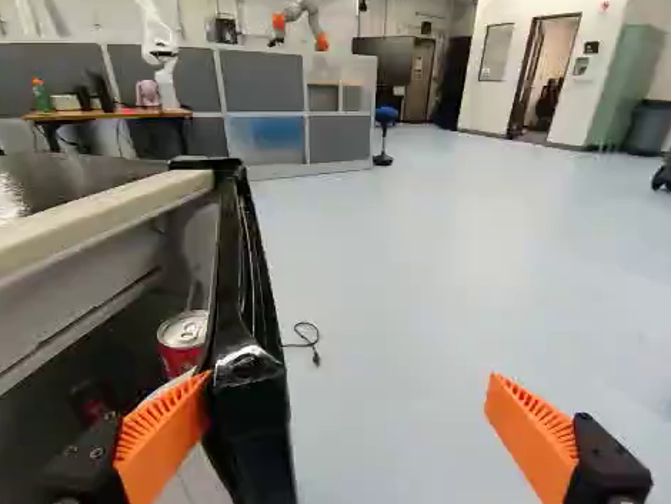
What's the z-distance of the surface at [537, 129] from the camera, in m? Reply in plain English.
The surface at [537, 129] has a depth from the camera of 7.259 meters.

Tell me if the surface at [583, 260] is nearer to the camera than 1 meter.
No.

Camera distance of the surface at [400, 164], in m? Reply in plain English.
The distance between the lens and the surface at [400, 164] is 4.842 meters.

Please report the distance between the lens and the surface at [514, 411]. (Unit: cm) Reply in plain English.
From the viewpoint of this photo, the surface at [514, 411] is 14.0 centimeters away.

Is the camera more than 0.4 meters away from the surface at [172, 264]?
Yes.

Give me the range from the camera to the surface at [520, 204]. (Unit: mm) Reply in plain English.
The depth of the surface at [520, 204] is 3271 millimeters.

